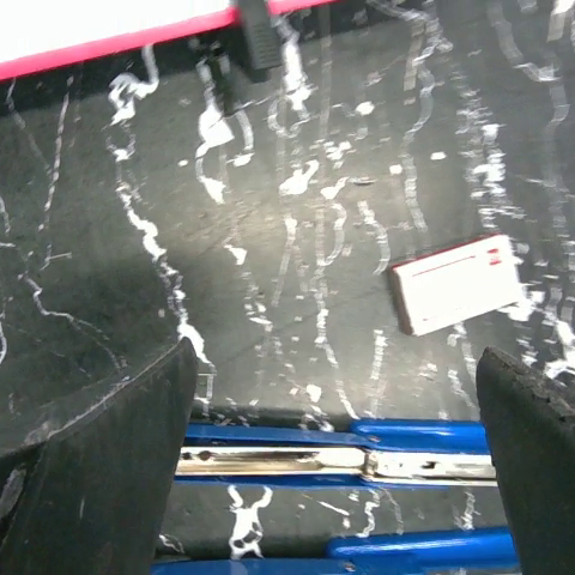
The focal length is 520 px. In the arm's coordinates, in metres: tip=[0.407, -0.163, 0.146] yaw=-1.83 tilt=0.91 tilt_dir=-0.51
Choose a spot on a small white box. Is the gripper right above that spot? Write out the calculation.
Small white box: pixel (453, 284)
Where the gripper would land: (261, 325)
Error right in the image ~ 0.102 m
Error up in the image ~ 0.022 m
Image right, in the arm's axes = (cos(yaw), sin(yaw)) = (cos(-1.83), sin(-1.83)) = (-0.256, -0.967)
Image up, in the arm's axes = (-sin(yaw), cos(yaw)) = (0.967, -0.256)
Move = error right * image right + error up * image up = 0.102 * (-0.256, -0.967) + 0.022 * (0.967, -0.256) = (-0.005, -0.104) m
Goal = tip + move = (0.407, -0.163) + (-0.005, -0.104) = (0.402, -0.267) m
Length of the move = sqrt((-0.005)**2 + (-0.104)**2) = 0.104 m
Lined up (within 0.02 m)? 0.104 >= 0.02, so no
